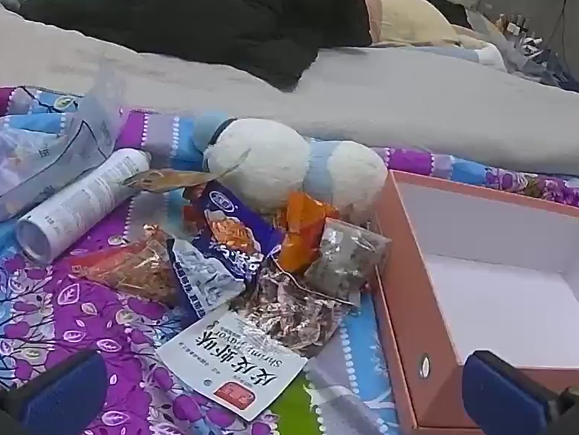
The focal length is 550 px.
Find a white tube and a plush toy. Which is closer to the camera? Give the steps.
White tube: pixel (82, 201), depth ≈ 60.7 cm
Plush toy: pixel (288, 162), depth ≈ 69.4 cm
Depths: 60.7 < 69.4
Answer: white tube
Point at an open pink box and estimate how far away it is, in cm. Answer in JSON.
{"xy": [529, 294], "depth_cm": 72.7}
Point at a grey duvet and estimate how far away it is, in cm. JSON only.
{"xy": [212, 80], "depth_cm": 91.3}
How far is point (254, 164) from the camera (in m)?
0.686
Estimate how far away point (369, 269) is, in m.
0.627
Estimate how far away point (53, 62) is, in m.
0.804
